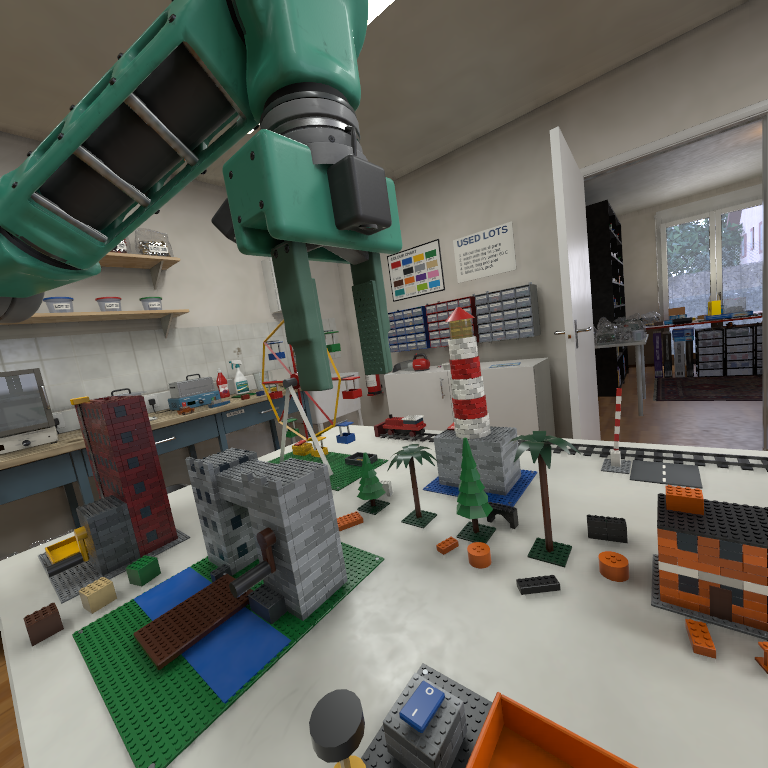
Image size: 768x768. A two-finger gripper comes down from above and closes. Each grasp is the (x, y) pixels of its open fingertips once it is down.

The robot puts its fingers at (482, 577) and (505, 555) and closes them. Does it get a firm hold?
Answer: No

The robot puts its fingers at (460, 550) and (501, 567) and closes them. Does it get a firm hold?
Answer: Yes

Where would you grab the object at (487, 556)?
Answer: [[460, 559], [498, 558]]

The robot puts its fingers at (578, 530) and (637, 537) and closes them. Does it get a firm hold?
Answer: Yes

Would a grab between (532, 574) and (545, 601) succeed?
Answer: Yes

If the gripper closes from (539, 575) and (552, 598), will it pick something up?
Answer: Yes

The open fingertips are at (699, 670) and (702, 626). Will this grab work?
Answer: No

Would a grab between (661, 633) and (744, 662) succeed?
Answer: Yes

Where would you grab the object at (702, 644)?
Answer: [[670, 635], [733, 653]]

